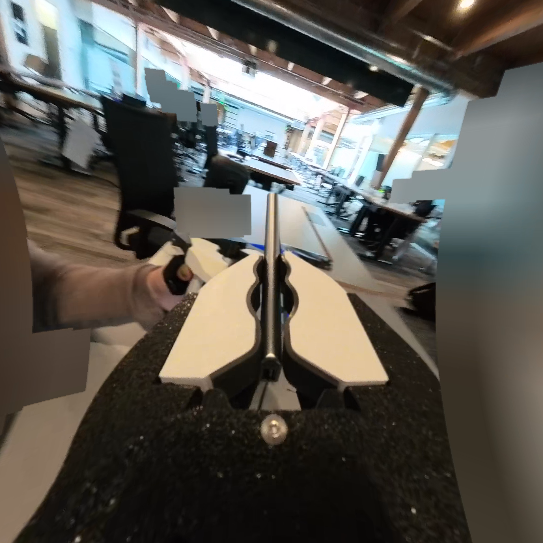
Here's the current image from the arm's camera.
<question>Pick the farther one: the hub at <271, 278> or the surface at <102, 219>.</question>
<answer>The surface at <102, 219>.</answer>
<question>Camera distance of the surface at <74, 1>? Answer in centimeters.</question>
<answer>457.6 cm.</answer>
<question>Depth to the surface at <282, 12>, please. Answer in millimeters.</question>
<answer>3414 mm.</answer>
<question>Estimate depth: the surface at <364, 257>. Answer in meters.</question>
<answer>3.461 m.</answer>
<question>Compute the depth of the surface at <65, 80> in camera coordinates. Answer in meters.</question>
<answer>4.382 m.</answer>
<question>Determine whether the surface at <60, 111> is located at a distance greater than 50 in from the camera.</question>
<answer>Yes.</answer>
